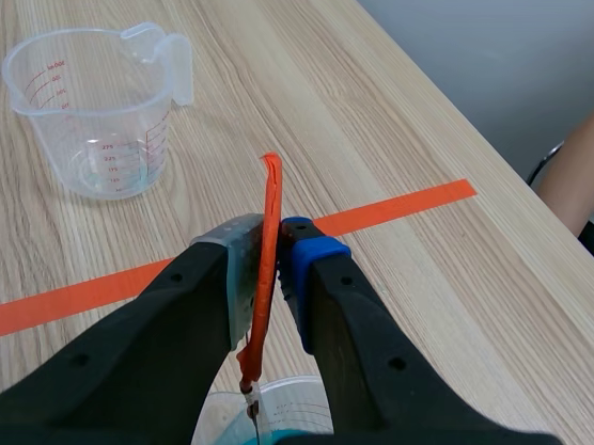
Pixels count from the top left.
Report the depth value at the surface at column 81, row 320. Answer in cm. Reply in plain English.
Relative to the camera, the surface at column 81, row 320 sits at a depth of 25.3 centimetres.
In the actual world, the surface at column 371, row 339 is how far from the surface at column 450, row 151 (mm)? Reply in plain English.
Measured point to point, the surface at column 371, row 339 and the surface at column 450, row 151 are 378 millimetres apart.
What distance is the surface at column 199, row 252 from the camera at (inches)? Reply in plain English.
From the viewpoint of this photo, the surface at column 199, row 252 is 3.9 inches away.
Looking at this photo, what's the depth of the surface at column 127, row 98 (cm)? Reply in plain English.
The estimated depth of the surface at column 127, row 98 from the camera is 31.2 centimetres.
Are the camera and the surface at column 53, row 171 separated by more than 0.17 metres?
yep
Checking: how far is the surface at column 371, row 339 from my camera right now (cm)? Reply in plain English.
The camera sees the surface at column 371, row 339 at a depth of 7.0 centimetres.
